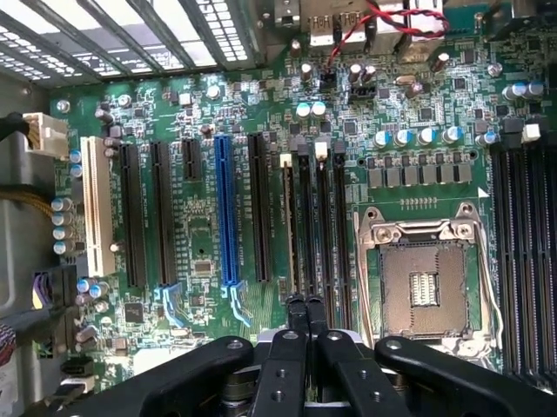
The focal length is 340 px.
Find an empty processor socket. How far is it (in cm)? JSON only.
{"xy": [423, 287], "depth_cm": 20.5}
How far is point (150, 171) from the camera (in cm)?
21.8
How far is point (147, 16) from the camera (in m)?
0.153
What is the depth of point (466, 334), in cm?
20.0
